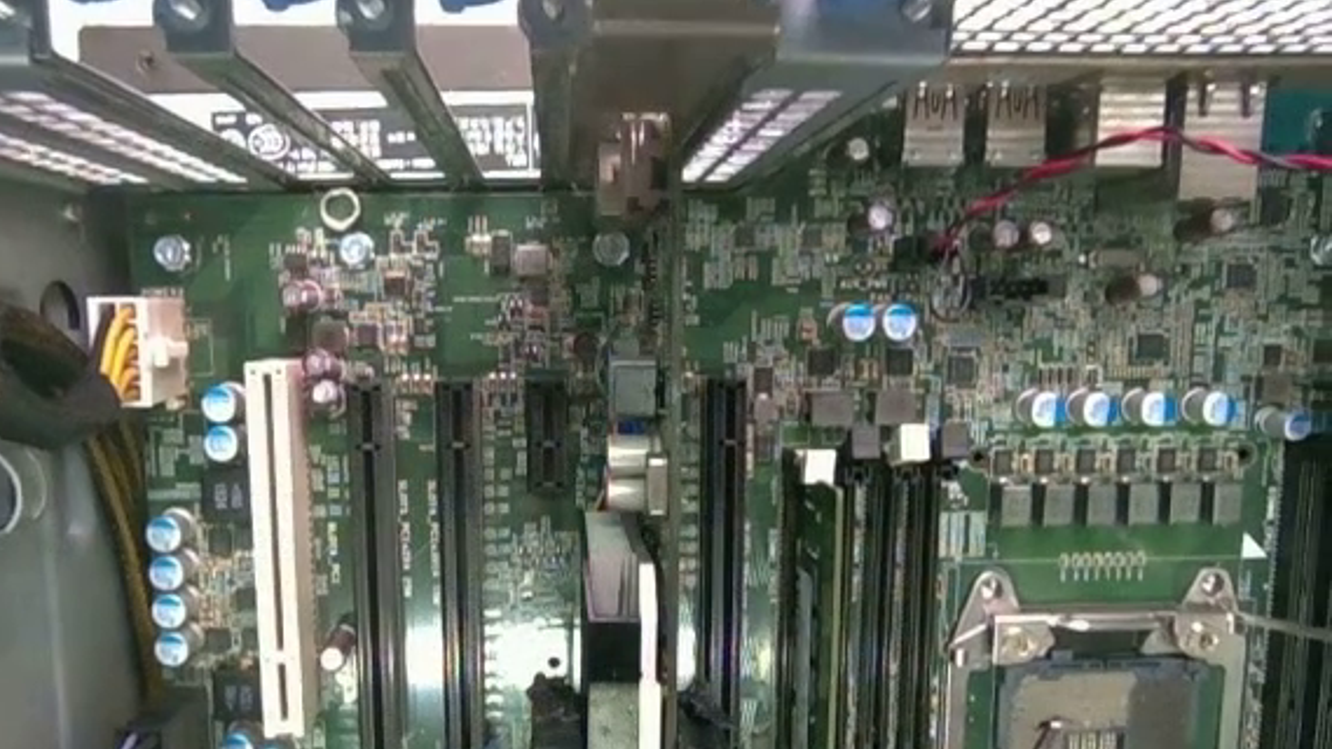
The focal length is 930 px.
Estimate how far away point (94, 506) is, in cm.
20.8
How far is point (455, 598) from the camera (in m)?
0.220
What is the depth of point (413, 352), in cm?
21.4
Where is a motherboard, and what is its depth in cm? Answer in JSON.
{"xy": [949, 497], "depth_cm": 22.2}
